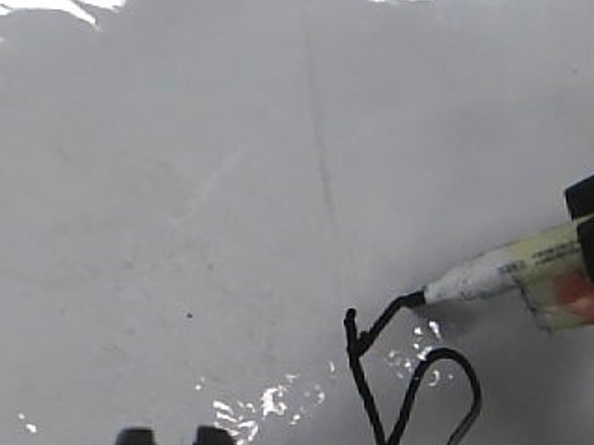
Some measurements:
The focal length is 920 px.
> How far off is the spot at (581, 374) from whoever took this picture? [cm]
about 39 centimeters
> closer one? the spot at (208, 58) / the spot at (10, 139)
the spot at (10, 139)
> Is the spot at (282, 42) farther from the camera than the spot at (40, 111)?
yep
